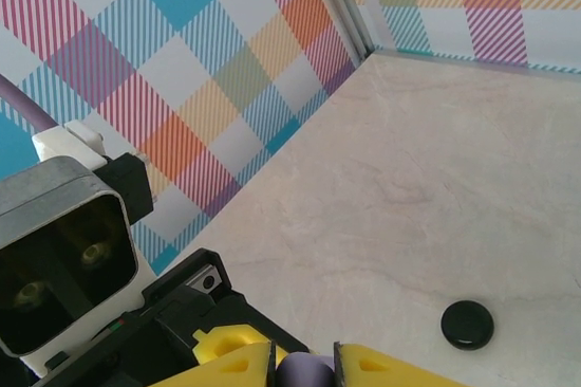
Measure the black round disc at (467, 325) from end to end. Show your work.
Real size ≈ 4.8 cm
Opposite edges: (441, 325), (493, 325)
Apparent size = 493 - 441 = 52 px
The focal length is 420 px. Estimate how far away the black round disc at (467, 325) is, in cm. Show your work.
Depth = focal length × real size / apparent size = 420 × 4.8 / 52 = 38.8 cm
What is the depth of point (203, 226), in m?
0.808
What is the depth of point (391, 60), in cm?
76.5
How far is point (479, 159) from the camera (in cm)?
53.6
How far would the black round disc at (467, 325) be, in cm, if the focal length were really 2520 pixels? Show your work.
Depth = focal length × real size / apparent size = 2520 × 4.8 / 52 = 232.6 cm
